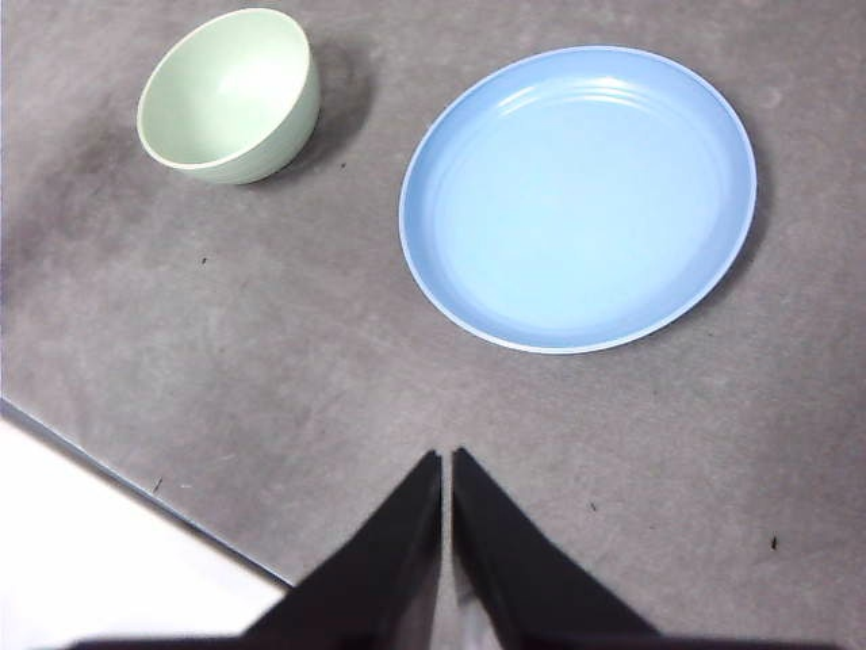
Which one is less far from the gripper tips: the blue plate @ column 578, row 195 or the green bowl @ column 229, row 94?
Between the blue plate and the green bowl, my fingertips are closest to the blue plate.

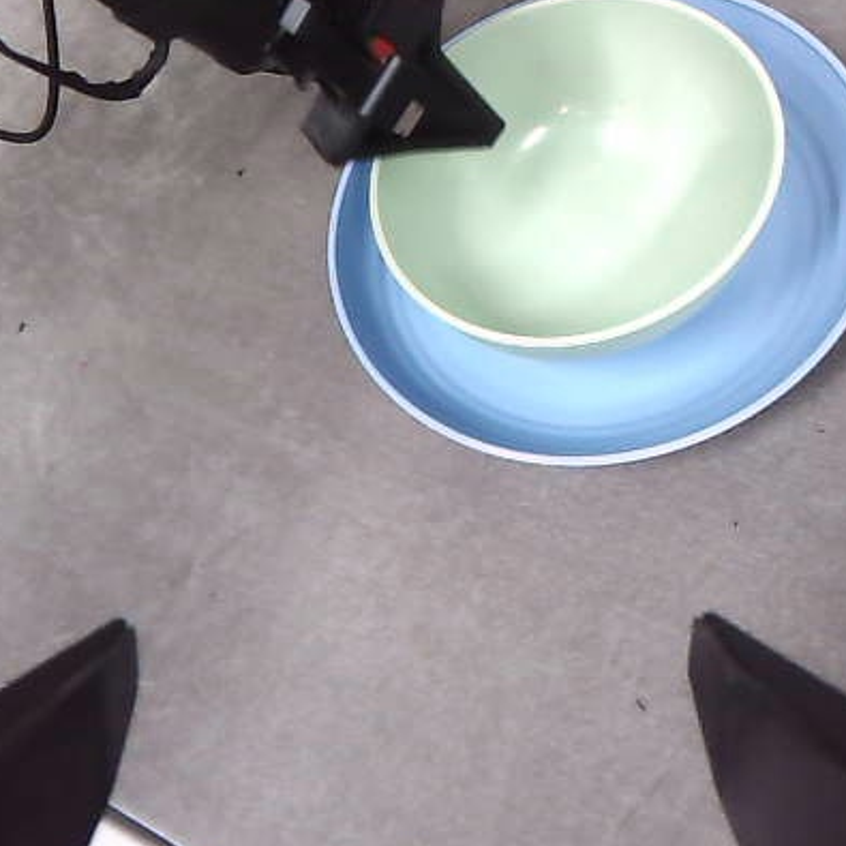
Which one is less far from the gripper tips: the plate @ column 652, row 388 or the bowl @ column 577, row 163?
Between the plate and the bowl, my fingertips are closest to the plate.

